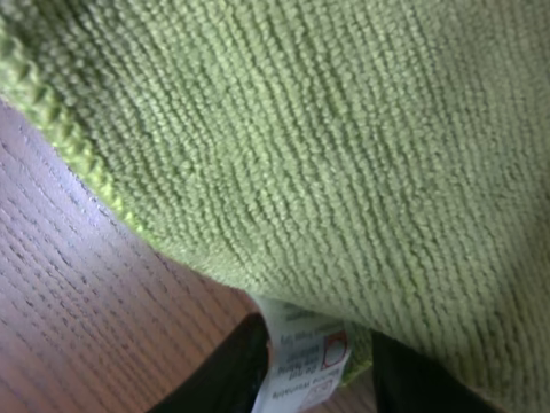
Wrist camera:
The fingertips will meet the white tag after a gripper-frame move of 1 millimeter to the left, 9 millimeters up and 8 millimeters back.
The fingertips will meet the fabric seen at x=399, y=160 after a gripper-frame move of 16 millimeters to the right, 50 millimeters up and 7 millimeters back.
